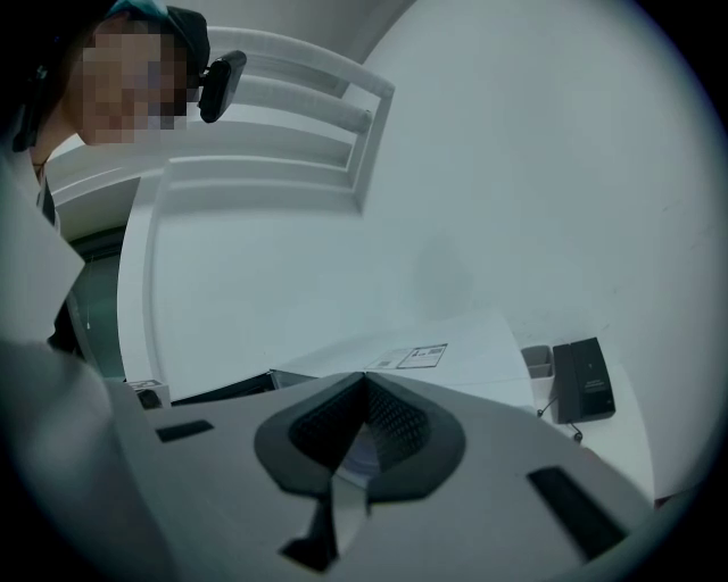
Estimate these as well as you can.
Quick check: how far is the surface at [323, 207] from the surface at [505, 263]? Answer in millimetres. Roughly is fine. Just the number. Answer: 793
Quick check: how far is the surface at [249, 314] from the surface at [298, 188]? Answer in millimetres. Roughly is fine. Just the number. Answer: 631
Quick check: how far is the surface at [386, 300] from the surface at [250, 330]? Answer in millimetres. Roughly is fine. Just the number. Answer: 589
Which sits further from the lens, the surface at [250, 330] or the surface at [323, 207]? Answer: surface at [323, 207]
